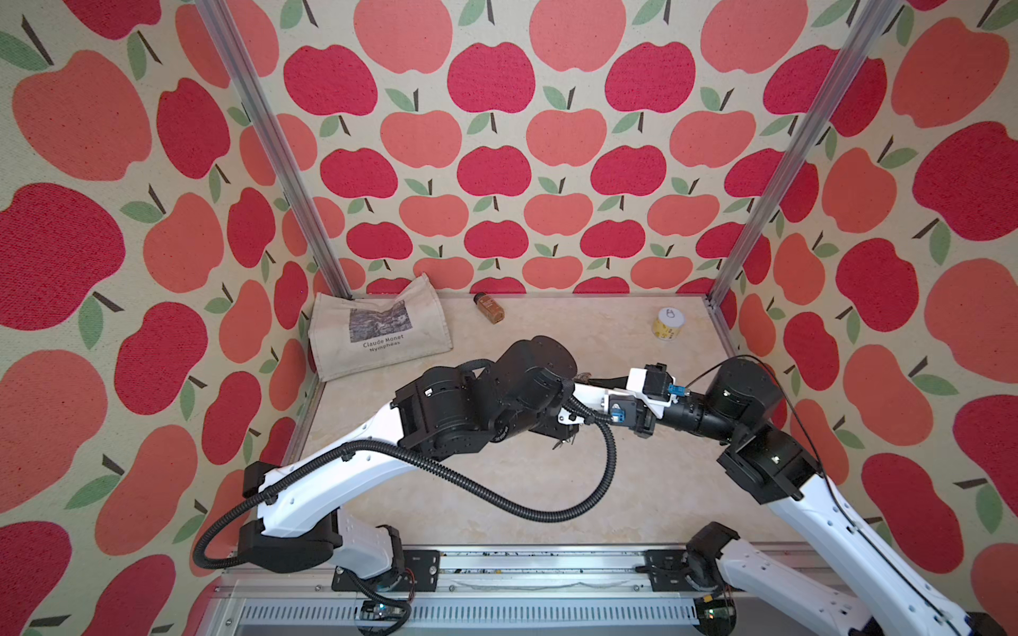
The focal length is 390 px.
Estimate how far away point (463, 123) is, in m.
0.90
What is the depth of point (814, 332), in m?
0.85
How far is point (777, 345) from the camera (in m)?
0.98
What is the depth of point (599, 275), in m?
1.23
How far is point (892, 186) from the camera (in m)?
0.69
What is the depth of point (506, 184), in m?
1.01
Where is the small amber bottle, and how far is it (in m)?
(488, 306), 1.160 m
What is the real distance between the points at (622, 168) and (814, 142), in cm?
41.4
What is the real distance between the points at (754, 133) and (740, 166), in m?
0.08
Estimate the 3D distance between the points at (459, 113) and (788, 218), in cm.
83.7
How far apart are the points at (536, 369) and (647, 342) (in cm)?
85.1
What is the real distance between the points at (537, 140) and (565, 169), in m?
0.10
